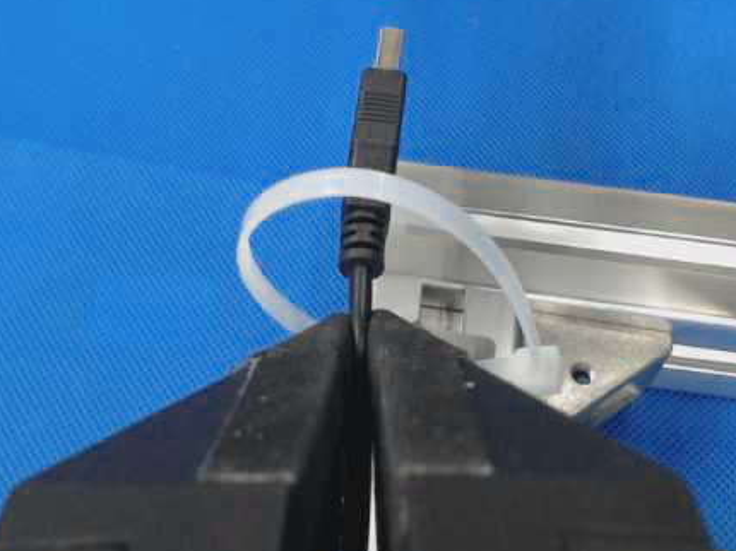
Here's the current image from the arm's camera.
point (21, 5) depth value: 27 cm.
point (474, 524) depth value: 9 cm.
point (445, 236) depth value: 21 cm.
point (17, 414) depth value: 22 cm.
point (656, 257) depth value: 21 cm.
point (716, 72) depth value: 27 cm.
